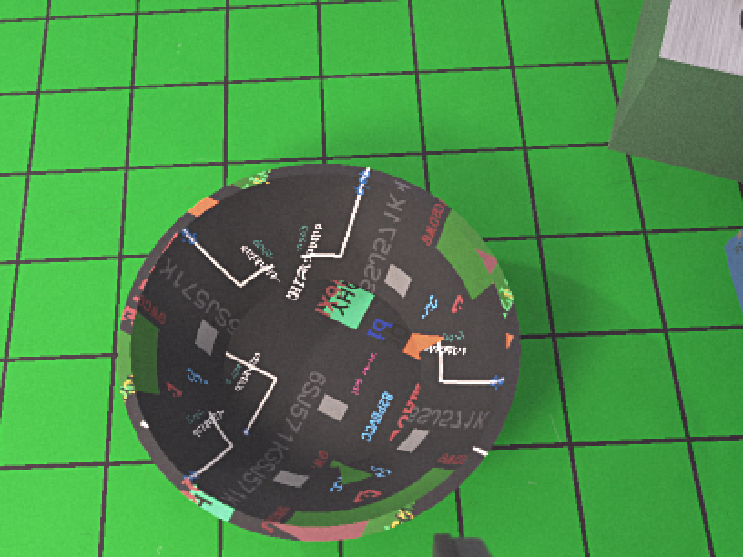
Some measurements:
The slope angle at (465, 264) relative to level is 62 deg.
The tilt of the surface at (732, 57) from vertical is 90 deg.
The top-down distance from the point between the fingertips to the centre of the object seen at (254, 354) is 8 cm.
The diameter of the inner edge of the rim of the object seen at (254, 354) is 12 cm.
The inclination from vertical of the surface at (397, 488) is 33 deg.
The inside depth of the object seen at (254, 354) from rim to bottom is 4 cm.
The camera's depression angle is 65 deg.
